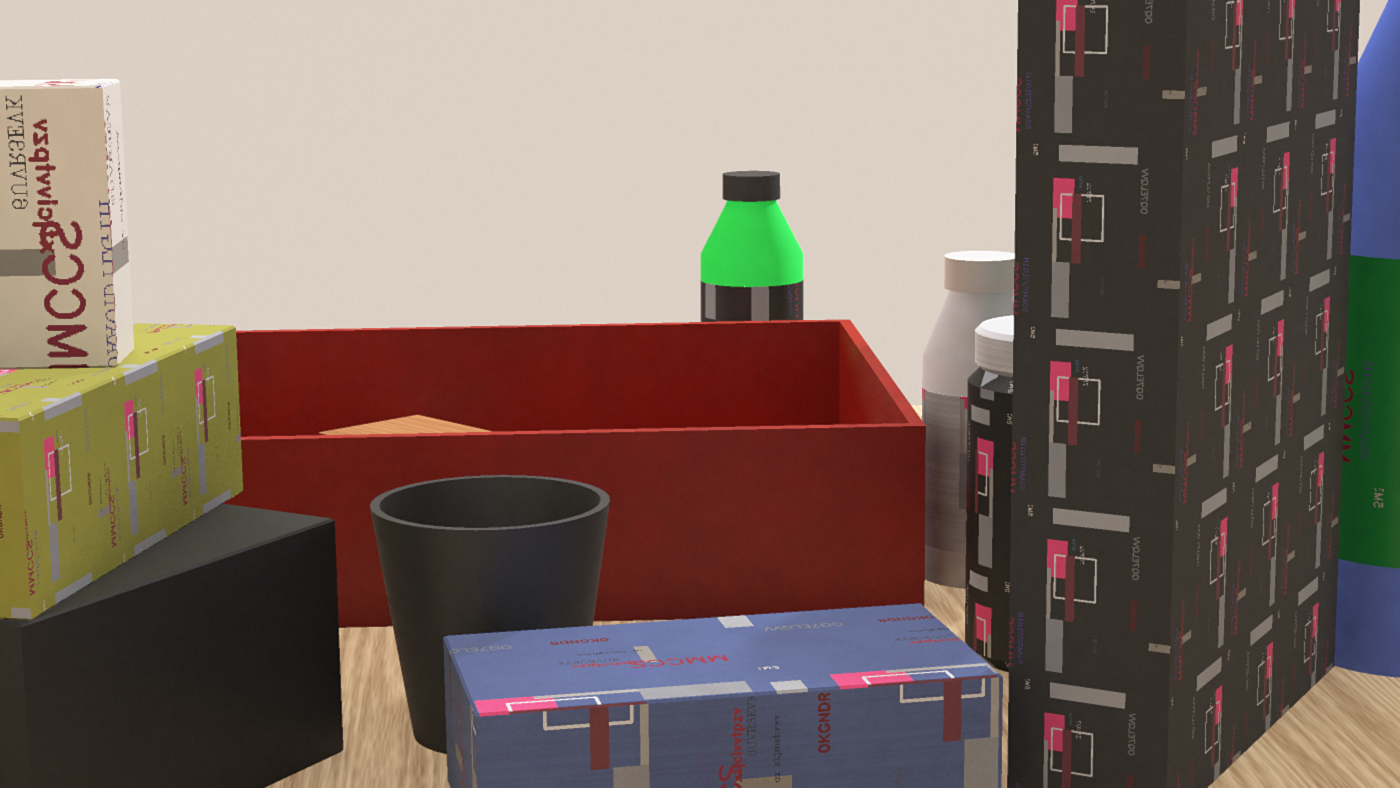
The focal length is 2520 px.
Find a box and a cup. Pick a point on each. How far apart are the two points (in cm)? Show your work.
Box: at (725, 704), depth ≈ 72.7 cm
Cup: at (483, 569), depth ≈ 80.0 cm
Offset in the image plane ≈ 8.3 cm
Depth offset = 80.0 - 72.7 = 7.3 cm
Straight-line distance = √(offset in the image plane² + depth offset²) = √(8.3² + 7.3²) = 11.1 cm
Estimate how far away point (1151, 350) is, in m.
0.73
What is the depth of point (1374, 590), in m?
0.90
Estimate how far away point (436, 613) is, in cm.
80.9
